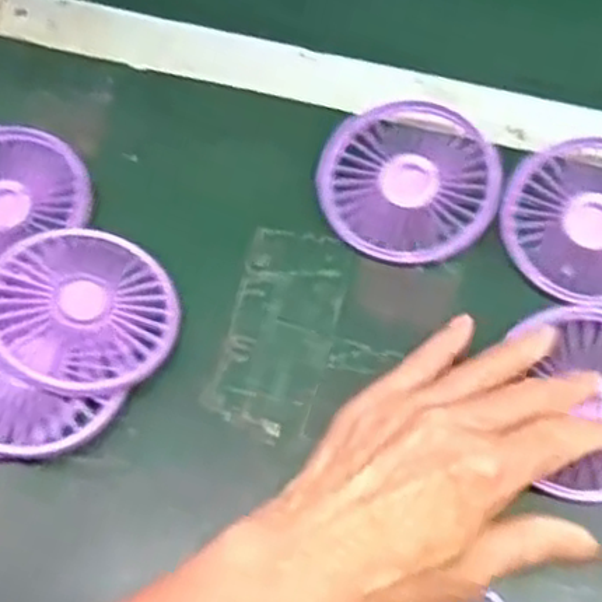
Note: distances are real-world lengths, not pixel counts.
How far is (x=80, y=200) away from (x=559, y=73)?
1.886 feet

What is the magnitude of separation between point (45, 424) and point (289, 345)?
0.393ft

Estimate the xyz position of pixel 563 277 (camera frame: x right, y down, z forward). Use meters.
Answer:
(0.128, -0.011, 0.449)

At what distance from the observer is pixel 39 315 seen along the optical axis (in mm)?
435

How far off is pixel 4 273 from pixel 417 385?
0.20 m

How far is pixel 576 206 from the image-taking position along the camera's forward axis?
0.46 metres

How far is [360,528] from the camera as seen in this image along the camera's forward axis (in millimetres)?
348

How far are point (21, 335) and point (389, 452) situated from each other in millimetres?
182

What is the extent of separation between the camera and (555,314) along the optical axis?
0.43 metres

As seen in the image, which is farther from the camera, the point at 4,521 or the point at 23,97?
the point at 23,97

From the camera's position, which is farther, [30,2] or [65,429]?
[30,2]

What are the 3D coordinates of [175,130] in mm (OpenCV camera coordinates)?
(-68, -93, 510)

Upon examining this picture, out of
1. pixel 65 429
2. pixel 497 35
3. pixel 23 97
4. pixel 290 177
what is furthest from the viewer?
pixel 497 35

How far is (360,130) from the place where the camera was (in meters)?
0.48

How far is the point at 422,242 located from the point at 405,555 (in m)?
0.17

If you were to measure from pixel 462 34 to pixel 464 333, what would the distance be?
557 millimetres

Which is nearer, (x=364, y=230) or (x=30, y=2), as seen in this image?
(x=364, y=230)

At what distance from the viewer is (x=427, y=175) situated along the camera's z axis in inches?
18.55

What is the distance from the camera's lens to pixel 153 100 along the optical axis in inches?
20.45

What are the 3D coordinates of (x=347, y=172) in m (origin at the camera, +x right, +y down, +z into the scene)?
(0.024, -0.066, 0.478)

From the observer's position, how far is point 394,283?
45.8 centimetres

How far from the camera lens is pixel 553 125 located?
50.5 centimetres

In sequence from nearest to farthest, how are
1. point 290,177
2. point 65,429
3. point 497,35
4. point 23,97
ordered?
1. point 65,429
2. point 290,177
3. point 23,97
4. point 497,35
